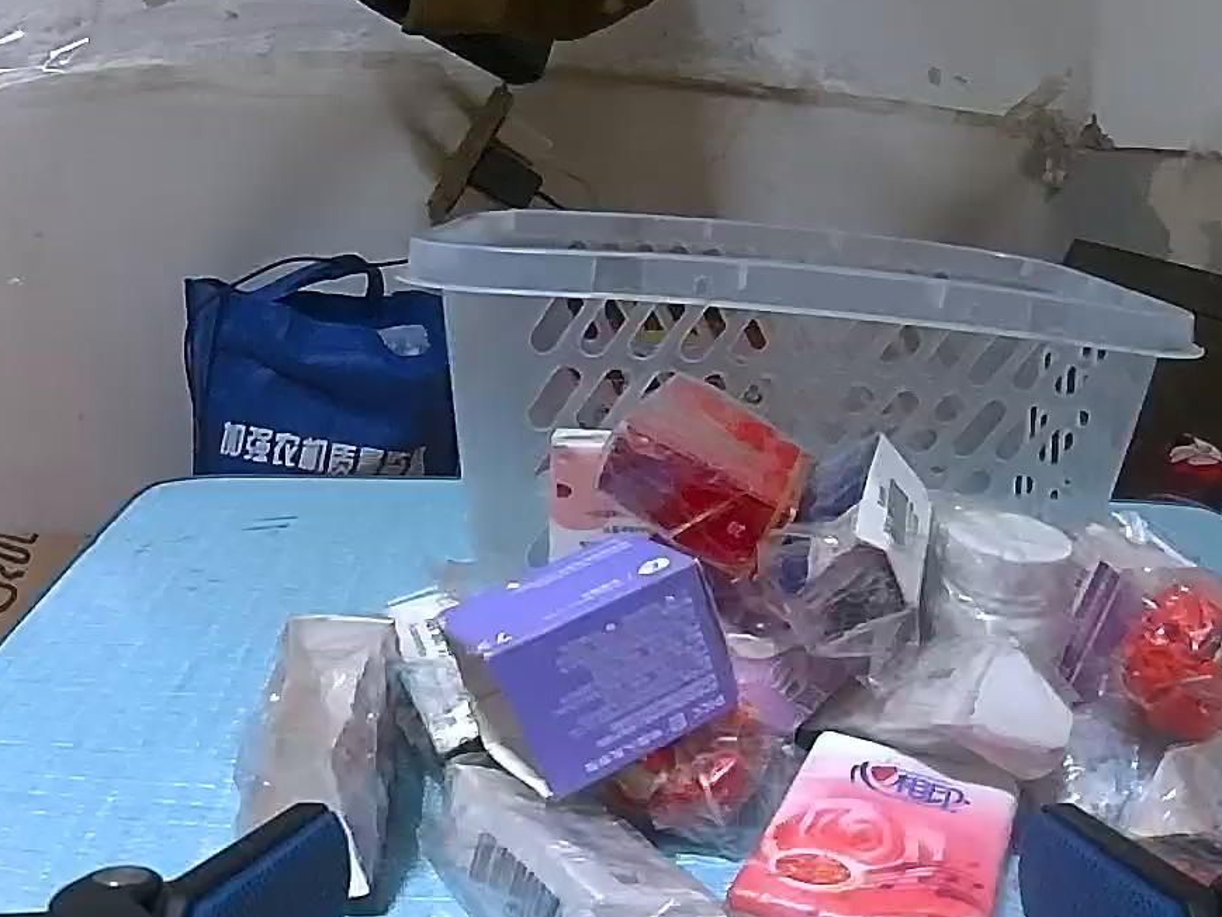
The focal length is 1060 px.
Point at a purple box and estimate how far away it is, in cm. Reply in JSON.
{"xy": [591, 658], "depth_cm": 23.0}
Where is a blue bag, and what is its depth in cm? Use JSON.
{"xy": [325, 386], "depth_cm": 87.7}
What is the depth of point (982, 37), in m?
1.190
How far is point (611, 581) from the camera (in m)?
0.238
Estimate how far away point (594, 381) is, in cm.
34.2
